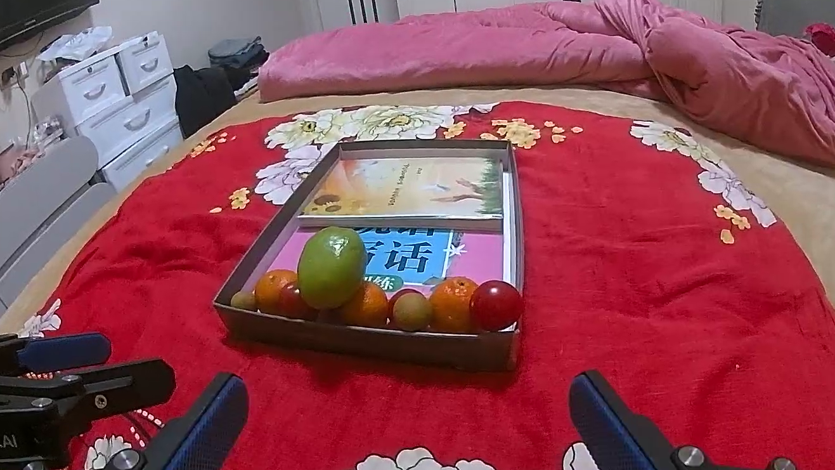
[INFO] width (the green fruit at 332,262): 4 centimetres
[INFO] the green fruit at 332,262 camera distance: 23 centimetres
